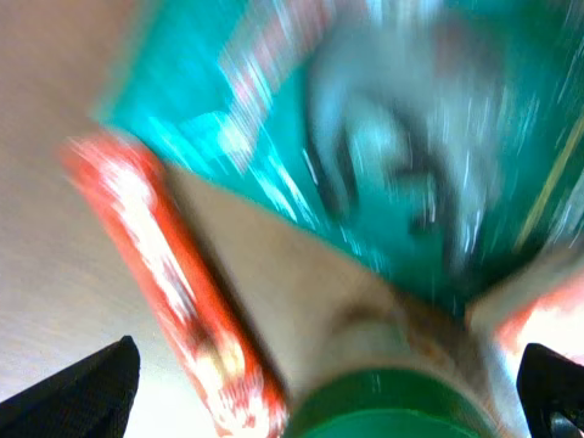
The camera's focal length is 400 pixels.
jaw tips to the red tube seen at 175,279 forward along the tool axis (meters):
0.069
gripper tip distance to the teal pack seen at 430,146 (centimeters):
10.2
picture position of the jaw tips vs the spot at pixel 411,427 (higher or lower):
higher
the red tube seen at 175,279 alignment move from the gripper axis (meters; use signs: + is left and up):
0.065, -0.022
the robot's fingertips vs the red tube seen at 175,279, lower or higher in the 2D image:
lower
